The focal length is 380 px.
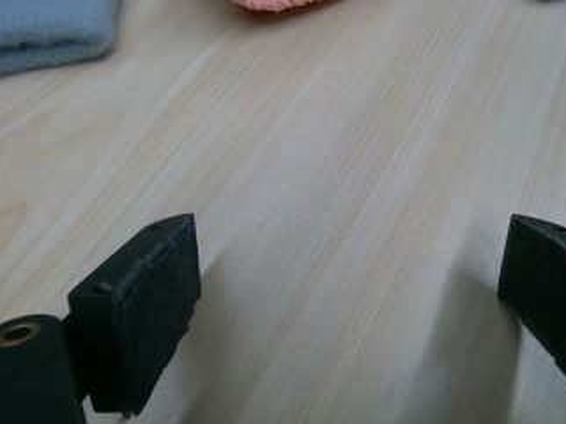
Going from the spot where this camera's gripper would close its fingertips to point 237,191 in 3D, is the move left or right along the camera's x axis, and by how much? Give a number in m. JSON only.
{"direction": "left", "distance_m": 0.034}

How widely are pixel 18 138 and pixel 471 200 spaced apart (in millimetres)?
149

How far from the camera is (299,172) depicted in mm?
121

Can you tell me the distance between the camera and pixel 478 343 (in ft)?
0.306

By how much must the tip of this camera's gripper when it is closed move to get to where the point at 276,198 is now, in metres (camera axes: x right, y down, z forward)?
(-0.022, -0.010, 0.006)

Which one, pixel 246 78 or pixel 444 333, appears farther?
pixel 246 78

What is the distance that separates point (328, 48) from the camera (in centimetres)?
14.8

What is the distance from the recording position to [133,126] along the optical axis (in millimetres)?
134

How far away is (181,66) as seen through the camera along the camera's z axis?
5.79 inches

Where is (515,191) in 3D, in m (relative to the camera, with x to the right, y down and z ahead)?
(0.072, -0.006, 0.113)

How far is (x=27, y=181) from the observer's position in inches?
4.97

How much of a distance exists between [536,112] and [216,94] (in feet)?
0.373

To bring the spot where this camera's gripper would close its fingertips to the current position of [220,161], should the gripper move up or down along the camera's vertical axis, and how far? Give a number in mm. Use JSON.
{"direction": "up", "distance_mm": 23}

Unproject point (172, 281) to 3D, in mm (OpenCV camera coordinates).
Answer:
(-21, 14, 77)

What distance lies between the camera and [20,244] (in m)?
0.116

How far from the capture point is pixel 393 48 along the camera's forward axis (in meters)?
0.146

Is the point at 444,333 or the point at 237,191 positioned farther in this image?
the point at 237,191

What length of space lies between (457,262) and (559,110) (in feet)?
0.242

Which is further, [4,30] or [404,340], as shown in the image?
[4,30]

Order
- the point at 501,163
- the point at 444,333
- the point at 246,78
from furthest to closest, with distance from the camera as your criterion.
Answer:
the point at 246,78
the point at 501,163
the point at 444,333

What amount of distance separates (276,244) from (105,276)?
2.10 inches

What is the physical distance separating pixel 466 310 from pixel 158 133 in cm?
11.0

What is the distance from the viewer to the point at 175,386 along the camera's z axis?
0.094 metres

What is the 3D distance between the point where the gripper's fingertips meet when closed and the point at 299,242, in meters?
0.015

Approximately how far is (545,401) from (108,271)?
10.0cm

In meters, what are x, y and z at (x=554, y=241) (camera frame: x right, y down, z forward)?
(0.052, 0.006, 0.068)

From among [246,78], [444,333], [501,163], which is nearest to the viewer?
[444,333]
